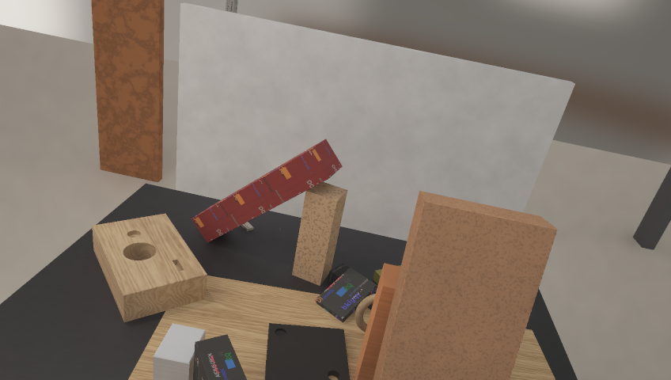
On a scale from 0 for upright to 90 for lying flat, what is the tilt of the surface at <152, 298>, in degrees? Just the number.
0

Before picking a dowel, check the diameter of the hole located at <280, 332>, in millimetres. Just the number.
14

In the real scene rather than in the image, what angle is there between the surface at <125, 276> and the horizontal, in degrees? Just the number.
0

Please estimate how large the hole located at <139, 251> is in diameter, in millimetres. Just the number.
40

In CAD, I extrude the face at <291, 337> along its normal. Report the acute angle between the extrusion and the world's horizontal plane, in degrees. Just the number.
90

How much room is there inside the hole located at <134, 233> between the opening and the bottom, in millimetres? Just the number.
7

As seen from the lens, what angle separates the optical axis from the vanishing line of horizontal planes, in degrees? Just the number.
26

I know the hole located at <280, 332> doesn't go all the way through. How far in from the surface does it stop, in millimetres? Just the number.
3

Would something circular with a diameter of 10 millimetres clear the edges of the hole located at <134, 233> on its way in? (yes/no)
yes

